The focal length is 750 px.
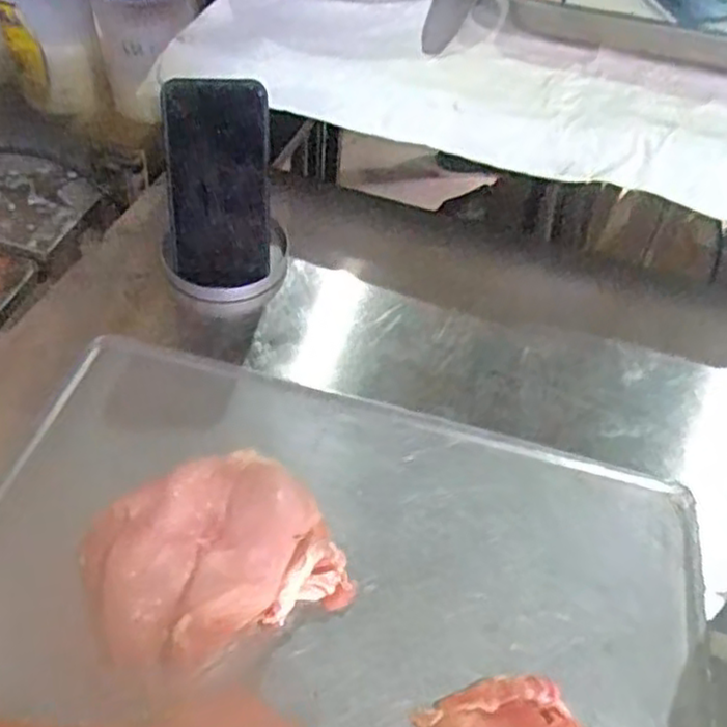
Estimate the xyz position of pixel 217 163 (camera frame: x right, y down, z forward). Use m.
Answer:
(-0.120, -0.164, 0.603)

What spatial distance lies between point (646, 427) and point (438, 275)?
0.797ft

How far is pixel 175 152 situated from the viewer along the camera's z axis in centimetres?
59.1

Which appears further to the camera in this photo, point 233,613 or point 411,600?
point 411,600

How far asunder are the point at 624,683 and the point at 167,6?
940mm

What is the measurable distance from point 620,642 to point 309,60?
55.2 centimetres

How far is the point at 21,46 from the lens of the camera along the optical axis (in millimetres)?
1143

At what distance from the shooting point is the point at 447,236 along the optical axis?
2.298ft

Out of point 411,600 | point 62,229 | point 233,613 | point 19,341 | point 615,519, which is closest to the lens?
point 233,613

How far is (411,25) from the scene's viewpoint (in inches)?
30.46

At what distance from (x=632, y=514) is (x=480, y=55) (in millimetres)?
462

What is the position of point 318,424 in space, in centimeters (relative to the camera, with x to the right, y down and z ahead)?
(-3.3, 4.4, 55.5)

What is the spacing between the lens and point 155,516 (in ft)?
1.51

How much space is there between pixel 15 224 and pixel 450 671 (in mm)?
577

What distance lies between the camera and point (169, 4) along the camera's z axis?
0.97 m

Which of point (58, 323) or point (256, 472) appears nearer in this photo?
point (256, 472)

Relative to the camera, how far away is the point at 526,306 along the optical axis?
0.74 meters

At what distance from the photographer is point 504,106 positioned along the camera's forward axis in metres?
0.67

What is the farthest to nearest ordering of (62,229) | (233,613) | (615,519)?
1. (62,229)
2. (615,519)
3. (233,613)

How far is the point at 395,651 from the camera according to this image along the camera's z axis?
0.45 m

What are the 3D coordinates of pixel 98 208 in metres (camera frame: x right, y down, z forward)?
(-0.270, -0.157, 0.742)

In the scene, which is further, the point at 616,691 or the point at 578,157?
the point at 578,157

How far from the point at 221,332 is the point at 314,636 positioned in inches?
10.15
